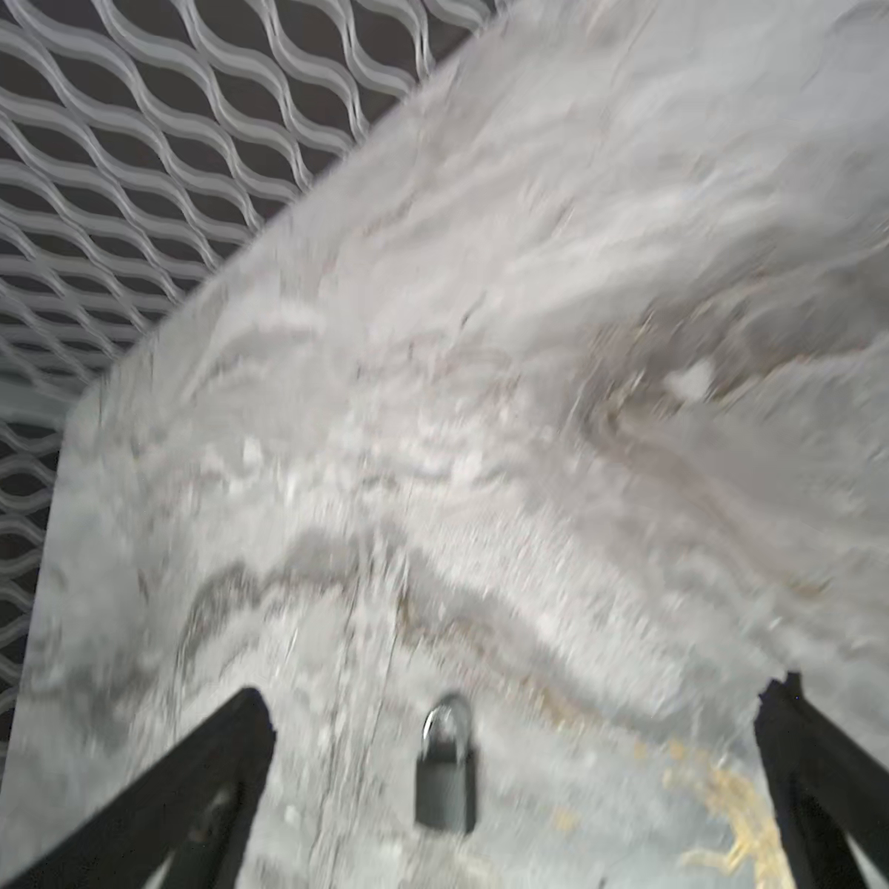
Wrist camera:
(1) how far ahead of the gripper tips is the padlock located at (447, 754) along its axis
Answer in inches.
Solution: about 3.7 inches
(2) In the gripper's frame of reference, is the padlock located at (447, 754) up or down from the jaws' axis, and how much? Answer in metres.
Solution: down 0.161 metres
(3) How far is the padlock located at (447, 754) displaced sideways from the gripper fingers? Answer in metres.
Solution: left 0.032 metres
